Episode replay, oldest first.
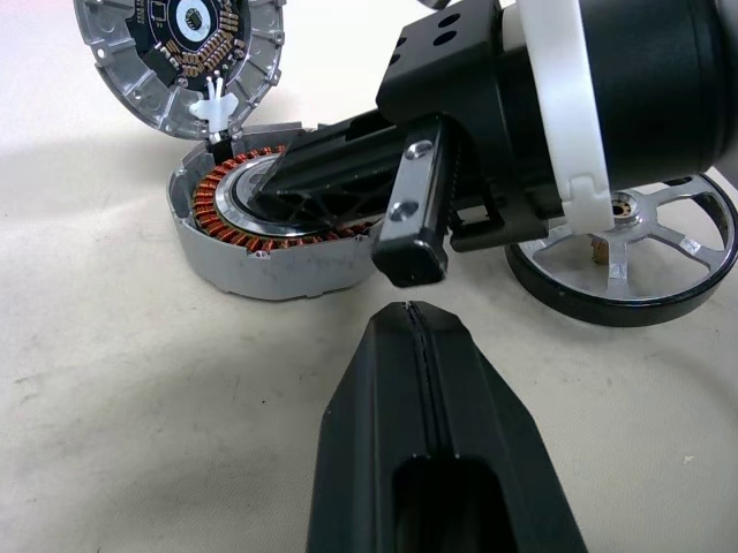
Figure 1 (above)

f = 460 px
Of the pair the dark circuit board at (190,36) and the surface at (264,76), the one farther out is the surface at (264,76).
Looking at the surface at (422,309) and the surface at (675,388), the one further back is the surface at (675,388).
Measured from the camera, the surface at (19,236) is 19.0 centimetres away.
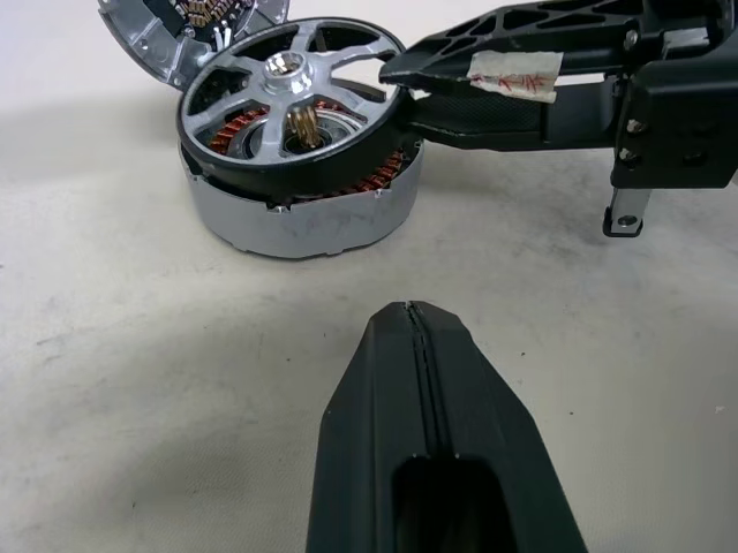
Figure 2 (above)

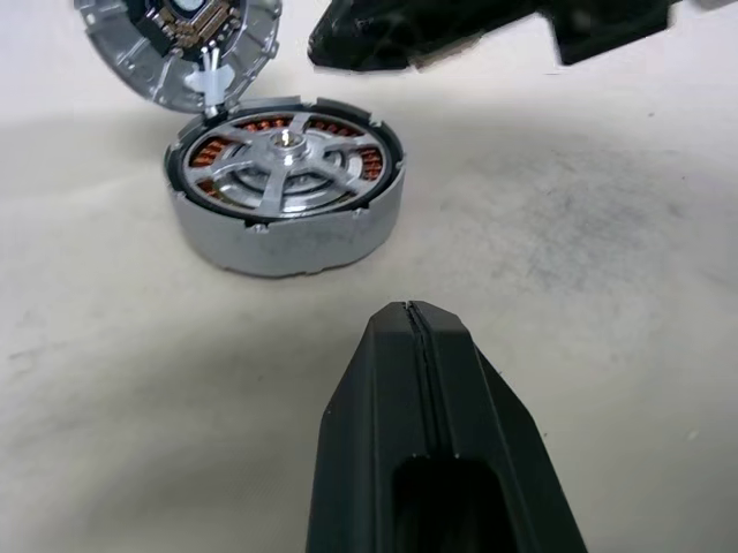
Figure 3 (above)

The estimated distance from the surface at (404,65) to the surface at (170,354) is 11.5 centimetres.
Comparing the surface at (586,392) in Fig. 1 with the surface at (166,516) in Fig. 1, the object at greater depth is the surface at (586,392) in Fig. 1.
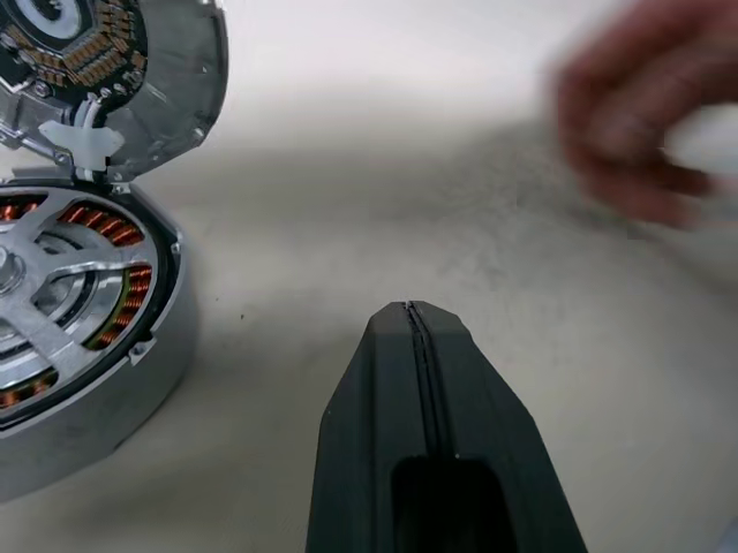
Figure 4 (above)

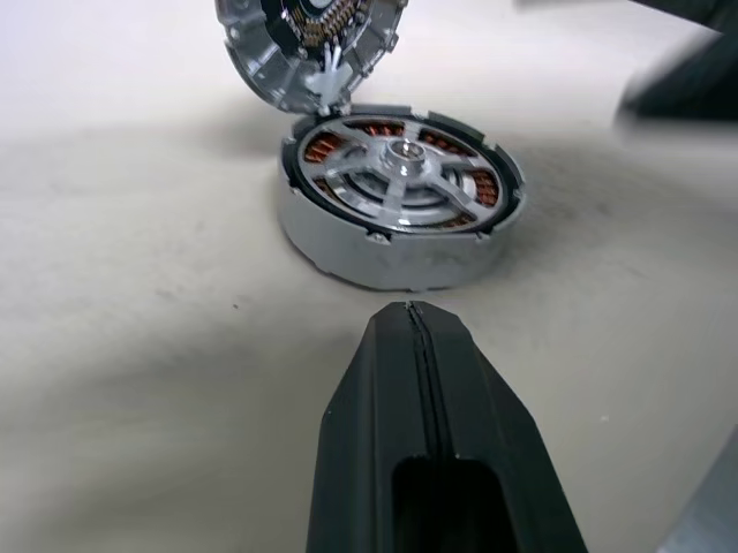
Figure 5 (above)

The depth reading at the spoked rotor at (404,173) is 17.6 centimetres.
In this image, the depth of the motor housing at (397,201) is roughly 16.7 centimetres.
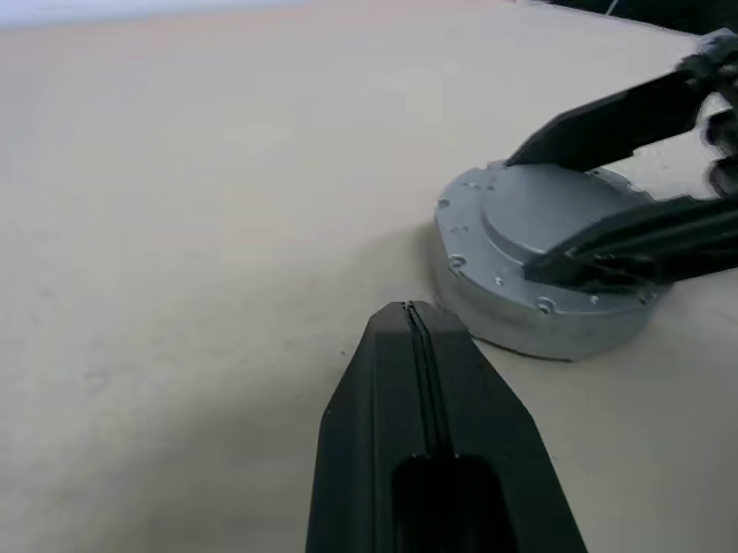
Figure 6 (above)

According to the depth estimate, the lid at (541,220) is 17.2 centimetres from the camera.
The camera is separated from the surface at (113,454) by 13.9 centimetres.
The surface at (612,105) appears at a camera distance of 18.1 centimetres.
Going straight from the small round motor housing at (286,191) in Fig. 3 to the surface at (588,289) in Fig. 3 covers 11.7 centimetres.
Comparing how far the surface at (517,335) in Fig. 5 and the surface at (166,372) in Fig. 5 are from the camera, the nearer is the surface at (166,372) in Fig. 5.
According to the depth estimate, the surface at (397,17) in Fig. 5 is 18.5 centimetres from the camera.
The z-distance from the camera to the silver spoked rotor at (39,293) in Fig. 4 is 11.3 centimetres.
